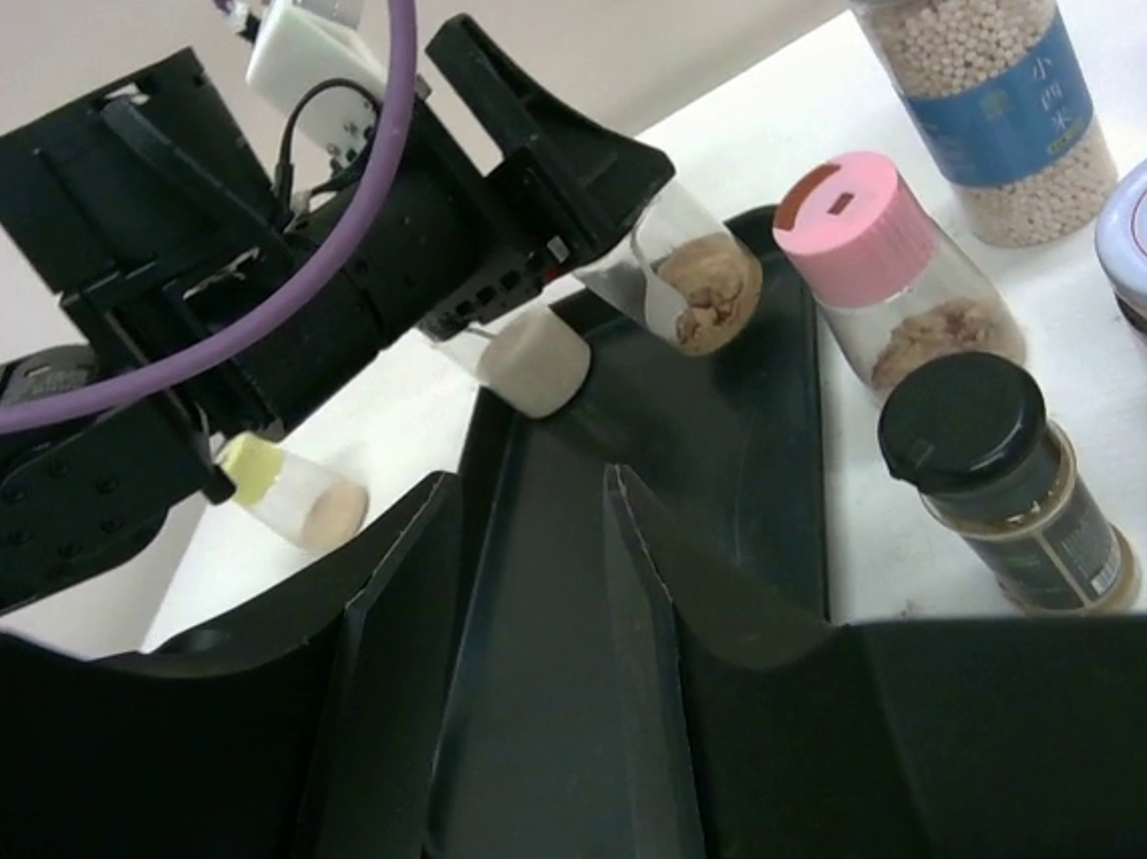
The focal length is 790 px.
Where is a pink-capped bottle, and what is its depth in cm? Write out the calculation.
Position in the image: (904, 300)
Edge pixels: (828, 319), (954, 244)
Apparent span = sqrt((954 - 828)**2 + (319 - 244)**2) = 147 px
Real span ~ 5.0 cm
Depth = focal length * real span / apparent span = 790 * 5.0 / 147 = 26.9 cm
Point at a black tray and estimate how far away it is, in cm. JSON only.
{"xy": [721, 431], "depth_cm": 40.1}
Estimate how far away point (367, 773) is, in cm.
7.2
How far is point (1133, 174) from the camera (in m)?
0.218
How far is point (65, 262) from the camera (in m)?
0.222
